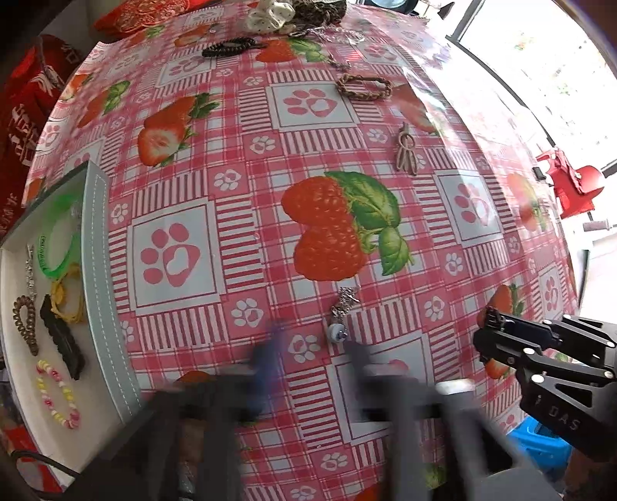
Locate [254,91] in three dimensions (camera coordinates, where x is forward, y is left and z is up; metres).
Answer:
(0.178, 0.053, 0.163)

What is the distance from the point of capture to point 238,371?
0.089m

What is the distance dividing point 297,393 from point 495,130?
0.389 meters

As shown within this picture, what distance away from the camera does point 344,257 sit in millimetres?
155

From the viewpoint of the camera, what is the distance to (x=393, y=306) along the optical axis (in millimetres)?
152

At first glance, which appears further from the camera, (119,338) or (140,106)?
(140,106)

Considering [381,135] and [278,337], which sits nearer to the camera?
[278,337]

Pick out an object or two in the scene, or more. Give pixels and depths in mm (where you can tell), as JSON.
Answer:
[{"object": "braided brown bracelet", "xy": [364, 86]}, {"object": "black clip", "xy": [64, 337]}, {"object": "black bead bracelet", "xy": [230, 46]}, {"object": "white jewelry tray", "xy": [95, 247]}, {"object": "white scrunchie", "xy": [269, 15]}, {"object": "white bead", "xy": [336, 332], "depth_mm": 144}]

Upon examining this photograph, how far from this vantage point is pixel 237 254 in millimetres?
148

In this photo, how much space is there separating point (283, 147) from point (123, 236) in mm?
142

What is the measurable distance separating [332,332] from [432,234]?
10.6 cm

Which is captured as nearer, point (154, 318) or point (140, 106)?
point (154, 318)

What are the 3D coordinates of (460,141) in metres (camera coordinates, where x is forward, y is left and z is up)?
(0.197, -0.163, 0.134)

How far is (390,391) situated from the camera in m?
0.074

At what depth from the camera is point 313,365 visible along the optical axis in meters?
0.139

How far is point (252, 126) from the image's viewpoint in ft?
0.554

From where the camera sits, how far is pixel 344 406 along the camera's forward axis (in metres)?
0.137

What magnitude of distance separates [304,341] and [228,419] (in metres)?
0.082
